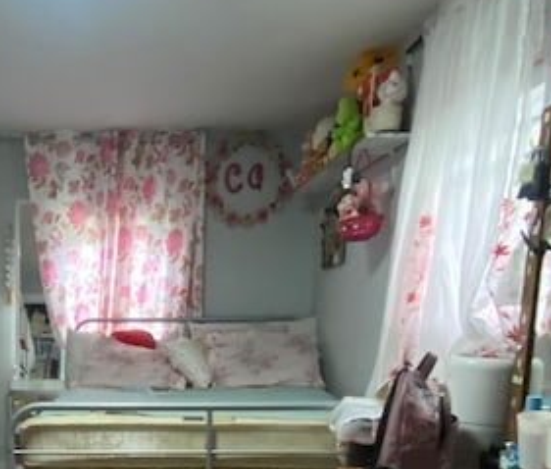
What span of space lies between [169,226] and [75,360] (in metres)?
1.06

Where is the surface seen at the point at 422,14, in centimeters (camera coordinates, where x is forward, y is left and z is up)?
(239, -49, 79)

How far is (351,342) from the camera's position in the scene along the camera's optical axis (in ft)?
10.1

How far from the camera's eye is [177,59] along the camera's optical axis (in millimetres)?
2547

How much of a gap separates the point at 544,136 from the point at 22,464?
2030mm

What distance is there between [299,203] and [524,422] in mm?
2708

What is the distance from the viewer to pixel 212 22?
225cm

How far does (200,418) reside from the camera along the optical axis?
223 cm

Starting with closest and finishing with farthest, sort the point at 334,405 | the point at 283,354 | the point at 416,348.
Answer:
the point at 416,348
the point at 334,405
the point at 283,354

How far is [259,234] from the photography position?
3.80m

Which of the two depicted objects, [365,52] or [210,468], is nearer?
[210,468]

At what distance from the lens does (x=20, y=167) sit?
348 centimetres

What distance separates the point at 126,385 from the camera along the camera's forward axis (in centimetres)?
296

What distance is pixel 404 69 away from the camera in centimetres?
251

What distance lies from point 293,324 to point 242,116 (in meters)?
1.30

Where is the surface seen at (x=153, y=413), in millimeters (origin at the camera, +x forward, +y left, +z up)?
(2273, 535, -788)

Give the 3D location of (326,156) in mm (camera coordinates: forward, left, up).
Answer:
(2902, -203, 357)

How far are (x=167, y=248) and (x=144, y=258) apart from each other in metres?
0.17

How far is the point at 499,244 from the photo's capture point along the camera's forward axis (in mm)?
1735

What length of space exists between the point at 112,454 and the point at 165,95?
186 cm

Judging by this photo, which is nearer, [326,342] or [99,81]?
[99,81]

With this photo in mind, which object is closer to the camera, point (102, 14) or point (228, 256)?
point (102, 14)

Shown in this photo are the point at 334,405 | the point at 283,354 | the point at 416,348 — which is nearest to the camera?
the point at 416,348
